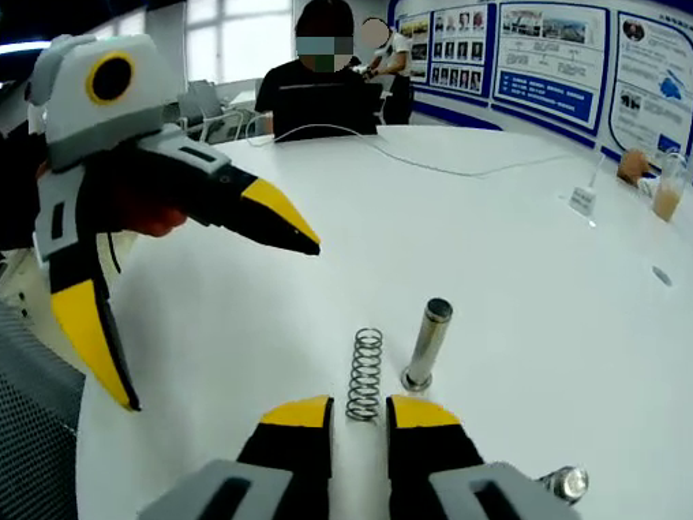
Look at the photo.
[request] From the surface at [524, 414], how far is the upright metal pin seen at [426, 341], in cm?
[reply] Around 8.0 centimeters.
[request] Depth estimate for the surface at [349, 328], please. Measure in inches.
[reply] Around 6.9 inches.
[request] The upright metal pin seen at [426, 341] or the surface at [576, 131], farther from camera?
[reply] The surface at [576, 131].
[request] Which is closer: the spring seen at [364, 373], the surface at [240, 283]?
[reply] The spring seen at [364, 373].
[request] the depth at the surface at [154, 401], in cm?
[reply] Around 12.5 centimeters.
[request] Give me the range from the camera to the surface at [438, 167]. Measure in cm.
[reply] Around 42.8 centimeters.
